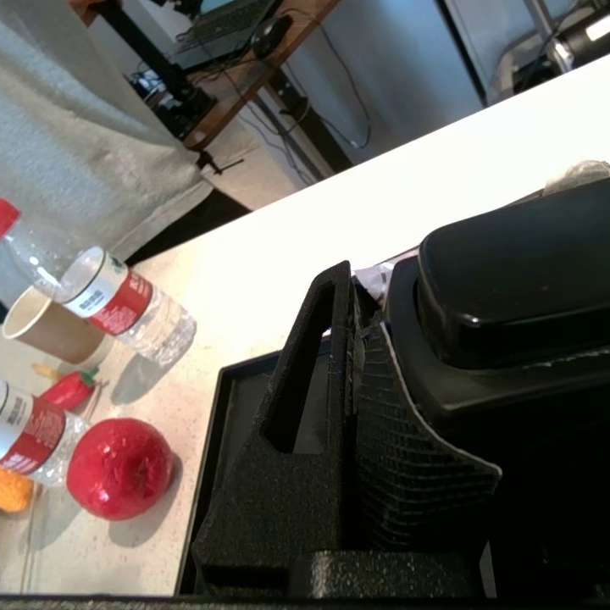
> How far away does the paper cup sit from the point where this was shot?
576 mm
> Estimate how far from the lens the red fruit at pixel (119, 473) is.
415 mm
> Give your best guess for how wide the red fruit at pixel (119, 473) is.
77 mm
